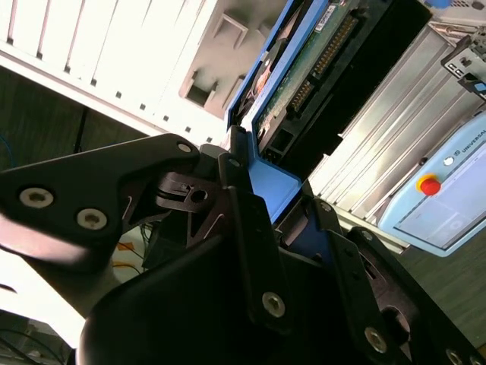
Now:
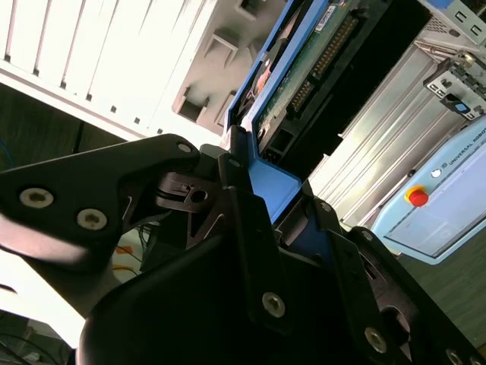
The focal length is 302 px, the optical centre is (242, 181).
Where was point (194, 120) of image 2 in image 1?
[202, 105]
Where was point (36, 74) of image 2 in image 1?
[40, 58]
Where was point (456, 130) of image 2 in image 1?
[469, 116]
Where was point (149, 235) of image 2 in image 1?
[151, 231]
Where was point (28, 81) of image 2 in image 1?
[31, 65]
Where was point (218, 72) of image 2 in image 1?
[226, 56]
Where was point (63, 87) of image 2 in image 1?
[67, 71]
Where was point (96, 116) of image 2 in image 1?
[101, 102]
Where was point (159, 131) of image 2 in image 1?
[165, 118]
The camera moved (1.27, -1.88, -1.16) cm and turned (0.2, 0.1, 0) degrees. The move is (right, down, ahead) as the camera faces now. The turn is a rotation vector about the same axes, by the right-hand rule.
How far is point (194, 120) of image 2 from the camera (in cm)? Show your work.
In image 1: (202, 105)
Lens distortion: small
Corrected for the turn = (202, 105) rotated by (-0.2, -0.1, 0) degrees = (201, 106)
Disparity in y = 106 - 120 = -14 px
Pixels from centre = 106 - 181 = -75 px
Depth = (focal length * move down - pixels from centre * move ahead) / disparity = (302 * (-1.88) - (-75) * (-1.16)) / (-14) = (-567.76 - 87) / (-14) = -654.76 / (-14) = 46.8 cm
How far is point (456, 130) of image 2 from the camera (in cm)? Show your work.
In image 1: (469, 116)
Lens distortion: small
Corrected for the turn = (469, 116) rotated by (-0.2, -0.1, 0) degrees = (468, 117)
Disparity in y = 117 - 130 = -13 px
Pixels from centre = 117 - 181 = -64 px
Depth = (focal length * move down - pixels from centre * move ahead) / disparity = (302 * (-1.88) - (-64) * (-1.16)) / (-13) = (-567.76 - 74.24) / (-13) = -642 / (-13) = 49.4 cm
